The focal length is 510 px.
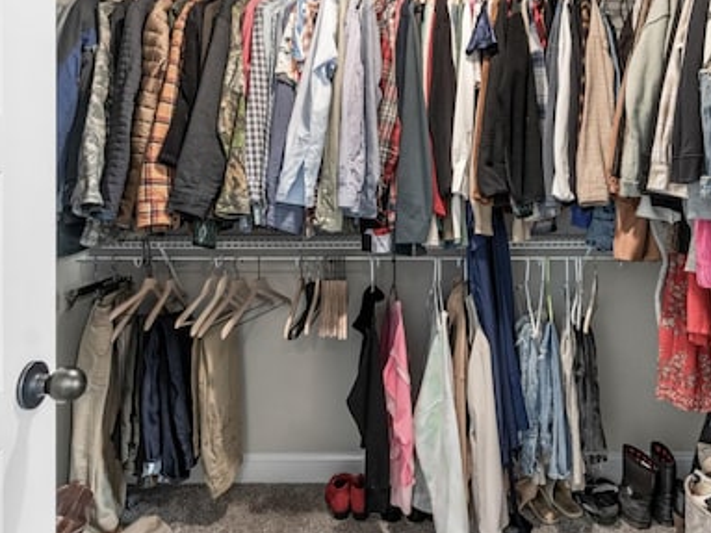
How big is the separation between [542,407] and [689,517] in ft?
1.63

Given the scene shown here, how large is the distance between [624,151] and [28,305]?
141 cm

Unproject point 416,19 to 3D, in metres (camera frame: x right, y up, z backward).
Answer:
(0.21, 0.83, -1.60)

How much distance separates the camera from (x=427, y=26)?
159 centimetres

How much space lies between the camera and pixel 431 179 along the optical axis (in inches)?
61.2

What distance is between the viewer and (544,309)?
206 cm

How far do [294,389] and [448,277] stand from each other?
2.68 feet

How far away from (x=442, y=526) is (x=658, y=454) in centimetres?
96

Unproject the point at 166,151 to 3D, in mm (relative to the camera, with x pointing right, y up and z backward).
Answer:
(-592, 369, -1587)

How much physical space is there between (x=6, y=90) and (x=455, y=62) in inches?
50.1

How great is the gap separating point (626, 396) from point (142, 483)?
201cm

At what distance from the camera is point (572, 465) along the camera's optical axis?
1854mm

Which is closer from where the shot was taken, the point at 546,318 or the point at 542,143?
the point at 542,143

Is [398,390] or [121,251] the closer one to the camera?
[398,390]

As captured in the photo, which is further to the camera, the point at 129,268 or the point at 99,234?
the point at 129,268

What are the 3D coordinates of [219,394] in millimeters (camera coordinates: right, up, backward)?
(-504, -469, -1985)

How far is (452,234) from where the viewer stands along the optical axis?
1608 mm

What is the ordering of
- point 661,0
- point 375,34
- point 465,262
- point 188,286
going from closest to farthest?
point 661,0 < point 375,34 < point 465,262 < point 188,286

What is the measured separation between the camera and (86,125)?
157cm

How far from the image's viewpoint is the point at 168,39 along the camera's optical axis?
1.65 meters

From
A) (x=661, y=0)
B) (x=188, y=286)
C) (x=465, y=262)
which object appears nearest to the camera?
(x=661, y=0)

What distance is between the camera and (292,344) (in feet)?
7.32

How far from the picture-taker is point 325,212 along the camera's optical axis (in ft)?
5.22
